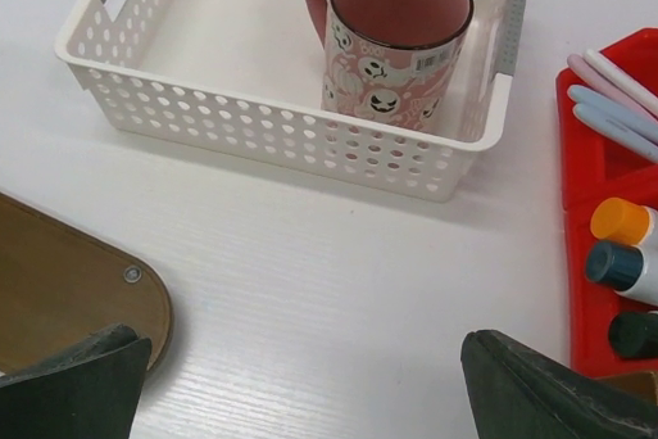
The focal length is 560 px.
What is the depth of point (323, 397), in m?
0.356
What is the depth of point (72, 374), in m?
0.104
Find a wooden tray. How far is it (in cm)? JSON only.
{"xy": [1, 279], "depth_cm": 35.8}
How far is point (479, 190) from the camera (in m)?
0.416
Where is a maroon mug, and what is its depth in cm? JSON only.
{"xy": [390, 10], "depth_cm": 32.5}
